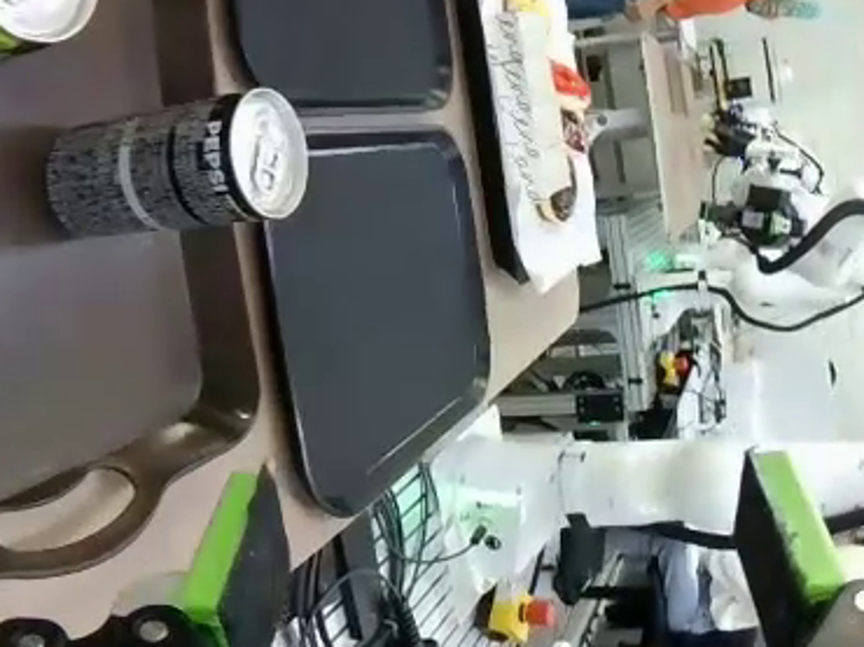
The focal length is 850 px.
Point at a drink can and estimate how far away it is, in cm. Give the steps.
Pixel: (223, 159)
Edge pixels: (168, 111), (185, 227)
Size in the image = √((185 - 168)² + (227 - 111)²) = 117 px
Actual size ≈ 4.6 cm
Depth = focal length · actual size / size in the image = 850 · 4.6 / 117 = 33.4 cm
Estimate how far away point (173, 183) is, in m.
0.315
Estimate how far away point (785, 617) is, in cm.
9.8
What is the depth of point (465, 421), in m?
0.777
